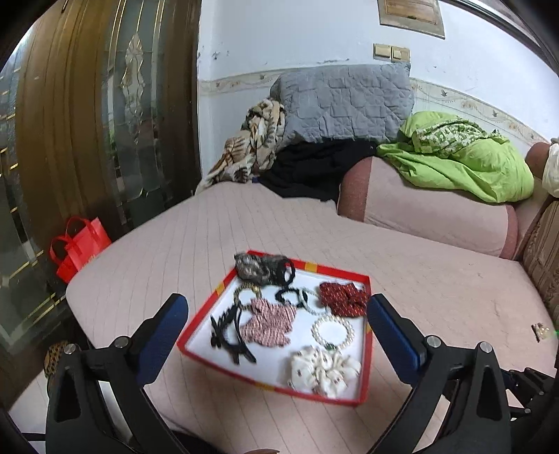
the spot at (269,409) distance to camera: 0.205 m
larger camera distance the spot at (232,299) or the spot at (179,164): the spot at (179,164)
lens-to-spot at (381,188) distance: 0.662 m
3D distance between the spot at (179,164) and the spot at (222,374): 1.127 m
the spot at (222,374) depth value: 0.243 m
